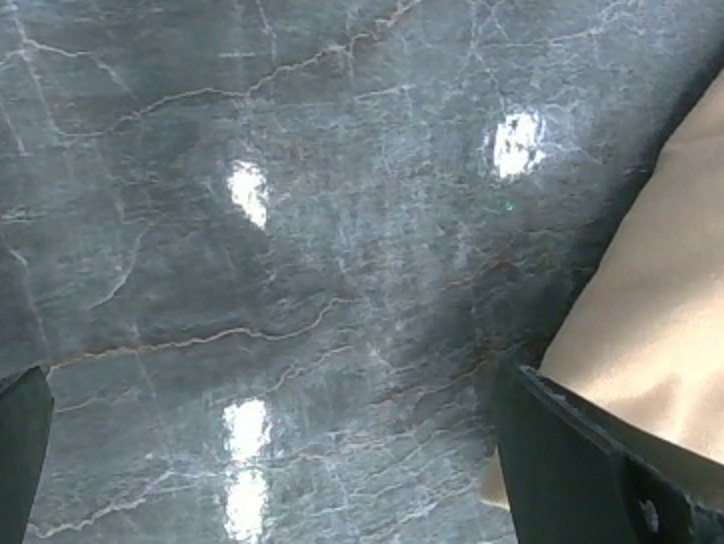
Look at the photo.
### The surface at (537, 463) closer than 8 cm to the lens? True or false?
False

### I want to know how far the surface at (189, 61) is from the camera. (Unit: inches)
6.1 in

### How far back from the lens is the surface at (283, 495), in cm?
18.2 cm

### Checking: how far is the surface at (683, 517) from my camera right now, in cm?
8.4 cm

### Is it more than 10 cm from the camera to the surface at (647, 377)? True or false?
True

